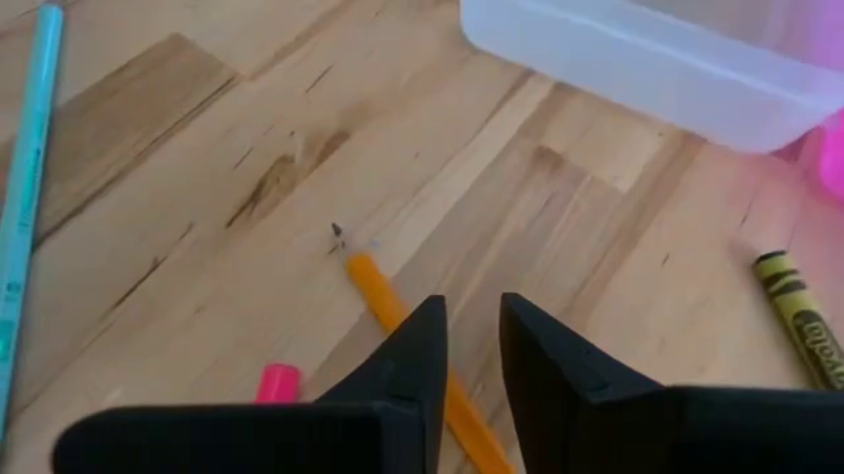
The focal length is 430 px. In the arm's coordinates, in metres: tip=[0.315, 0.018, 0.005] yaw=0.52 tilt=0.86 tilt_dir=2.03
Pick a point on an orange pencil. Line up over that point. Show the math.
Orange pencil: pixel (394, 310)
Where the gripper would land: (463, 326)
Error right in the image ~ -0.020 m
Error up in the image ~ 0.003 m
Image right, in the arm's axes = (cos(yaw), sin(yaw)) = (cos(0.52), sin(0.52)) = (0.868, 0.497)
Image up, in the arm's axes = (-sin(yaw), cos(yaw)) = (-0.497, 0.868)
Move = error right * image right + error up * image up = -0.020 * (0.868, 0.497) + 0.003 * (-0.497, 0.868) = (-0.019, -0.007) m
Target = tip + move = (0.315, 0.018) + (-0.019, -0.007) = (0.296, 0.011) m
Distance to move = sqrt((-0.019)**2 + (-0.007)**2) = 0.02025 m
Lined up to begin with (within 0.02 m)? 0.02025 >= 0.02, so no
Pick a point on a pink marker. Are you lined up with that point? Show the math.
Pink marker: pixel (276, 382)
Where the gripper would land: (463, 326)
Error right in the image ~ -0.049 m
Error up in the image ~ -0.017 m
Image right, in the arm's axes = (cos(yaw), sin(yaw)) = (cos(0.52), sin(0.52)) = (0.868, 0.497)
Image up, in the arm's axes = (-sin(yaw), cos(yaw)) = (-0.497, 0.868)
Move = error right * image right + error up * image up = -0.049 * (0.868, 0.497) + (-0.017) * (-0.497, 0.868) = (-0.034, -0.039) m
Target = tip + move = (0.315, 0.018) + (-0.034, -0.039) = (0.281, -0.021) m
Distance to move = sqrt((-0.034)**2 + (-0.039)**2) = 0.052 m
Lined up (within 0.02 m)? 0.052 >= 0.02, so no
